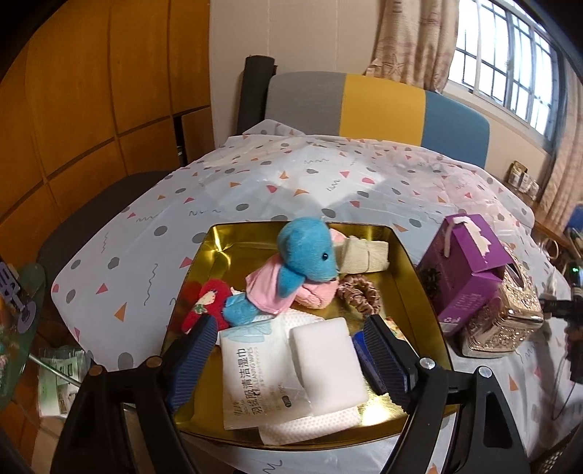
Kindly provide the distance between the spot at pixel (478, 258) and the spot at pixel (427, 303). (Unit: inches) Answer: Roughly 3.1 inches
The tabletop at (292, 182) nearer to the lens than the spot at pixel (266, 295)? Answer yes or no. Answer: No
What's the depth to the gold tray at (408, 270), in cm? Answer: Roughly 26.6 centimetres
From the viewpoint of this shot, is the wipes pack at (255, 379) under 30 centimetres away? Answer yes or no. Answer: Yes
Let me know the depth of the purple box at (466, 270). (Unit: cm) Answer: Roughly 17.4 centimetres
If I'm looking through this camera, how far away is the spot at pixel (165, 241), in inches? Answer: Roughly 14.8 inches
